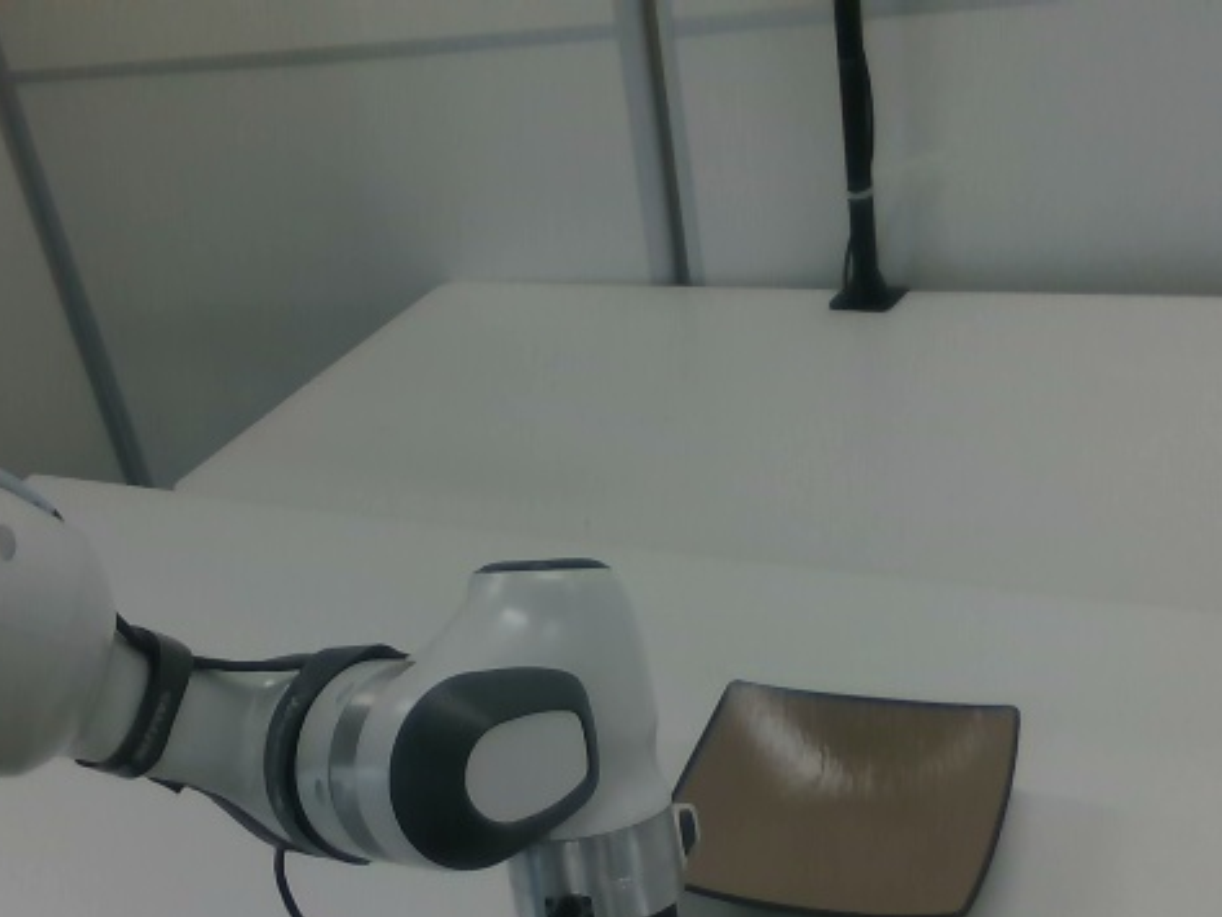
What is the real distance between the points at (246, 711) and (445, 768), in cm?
12.5
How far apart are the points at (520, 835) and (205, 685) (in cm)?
16.2
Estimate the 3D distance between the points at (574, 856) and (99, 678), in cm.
26.6
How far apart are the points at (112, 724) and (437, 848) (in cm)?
15.2
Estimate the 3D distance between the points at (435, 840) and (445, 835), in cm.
0.6
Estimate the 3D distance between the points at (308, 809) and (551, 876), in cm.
12.2
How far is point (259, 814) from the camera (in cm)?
75.2
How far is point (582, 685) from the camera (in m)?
0.733
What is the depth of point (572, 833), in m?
0.749
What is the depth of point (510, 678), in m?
0.701
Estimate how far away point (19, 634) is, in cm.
53.1
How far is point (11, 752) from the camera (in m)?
0.552
